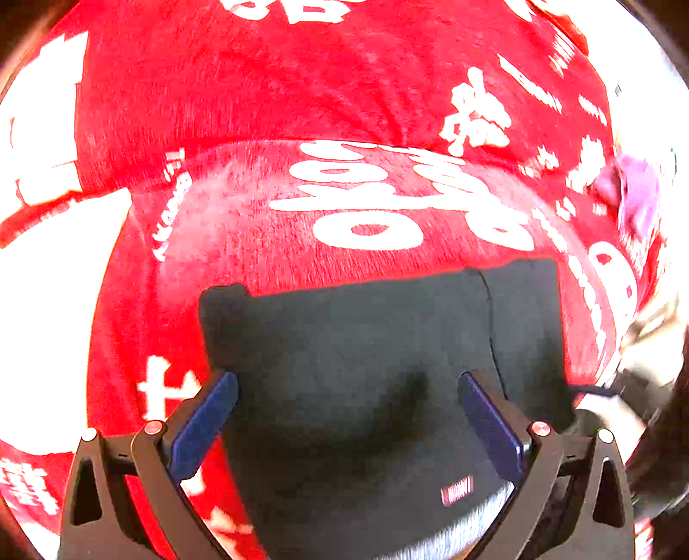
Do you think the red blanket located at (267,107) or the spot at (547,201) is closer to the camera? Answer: red blanket located at (267,107)
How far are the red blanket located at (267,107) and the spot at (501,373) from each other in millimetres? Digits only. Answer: 422
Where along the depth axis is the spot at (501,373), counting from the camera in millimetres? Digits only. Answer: 150
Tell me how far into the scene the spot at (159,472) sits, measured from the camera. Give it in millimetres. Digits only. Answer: 45
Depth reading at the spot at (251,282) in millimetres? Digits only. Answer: 227
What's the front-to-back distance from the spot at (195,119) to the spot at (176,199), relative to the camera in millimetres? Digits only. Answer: 54
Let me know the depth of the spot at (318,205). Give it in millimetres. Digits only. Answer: 297
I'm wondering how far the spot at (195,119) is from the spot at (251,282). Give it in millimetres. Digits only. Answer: 282
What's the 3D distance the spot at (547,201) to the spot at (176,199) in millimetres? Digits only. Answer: 814
